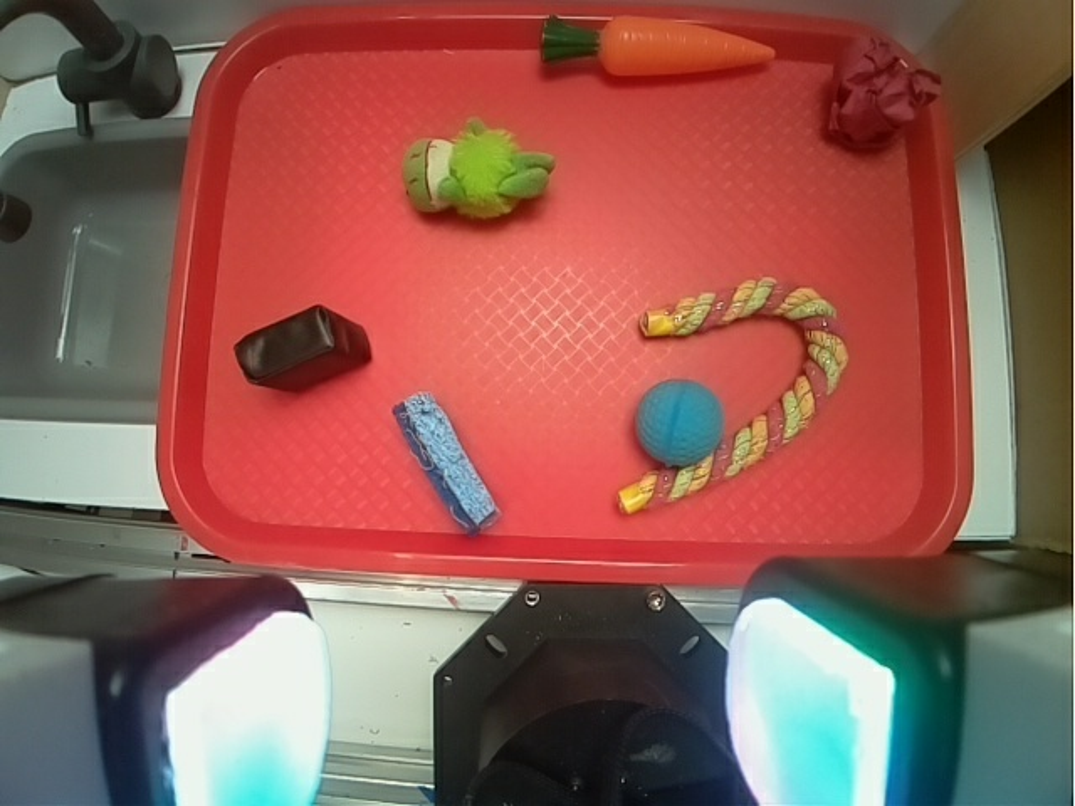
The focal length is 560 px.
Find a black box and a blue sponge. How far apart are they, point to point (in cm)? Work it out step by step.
Black box: at (304, 348), depth ≈ 25.5 cm
Blue sponge: at (445, 462), depth ≈ 26.4 cm
Offset across the image ≈ 8.4 cm
Depth offset = 26.4 − 25.5 = 0.9 cm
Distance = √(offset across the image² + depth offset²) = √(8.4² + 0.9²) = 8.4 cm
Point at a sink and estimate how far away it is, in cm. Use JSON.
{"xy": [76, 271], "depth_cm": 31.3}
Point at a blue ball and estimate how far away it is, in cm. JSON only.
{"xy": [681, 422], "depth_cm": 26.1}
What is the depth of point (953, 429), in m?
0.272
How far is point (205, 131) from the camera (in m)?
0.297
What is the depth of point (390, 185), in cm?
30.6
